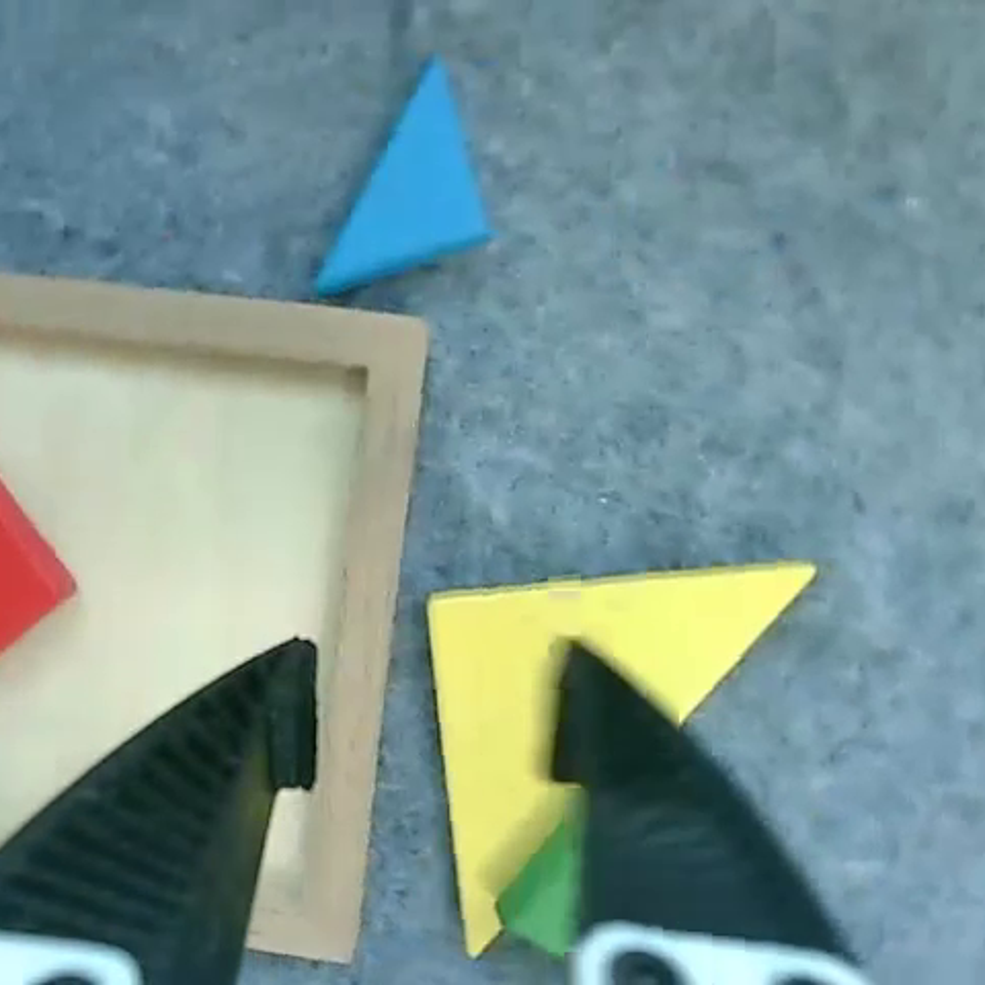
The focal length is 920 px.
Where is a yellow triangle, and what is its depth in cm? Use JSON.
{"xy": [676, 631], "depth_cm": 16.4}
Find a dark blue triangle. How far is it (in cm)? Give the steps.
Location: (417, 214)
Endpoints: (371, 173), (489, 234)
Size in pixels = sqrt((489 - 371)^2 + (234 - 173)^2) = 133 px
Physical size: about 2.4 cm
Distance from the camera = focal length * physical size / size in pixels = 920 * 2.4 / 133 = 16.6 cm
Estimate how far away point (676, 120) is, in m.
0.17
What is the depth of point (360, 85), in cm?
17.7
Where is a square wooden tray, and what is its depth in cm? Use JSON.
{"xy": [208, 450], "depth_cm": 17.9}
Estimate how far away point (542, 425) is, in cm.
17.5
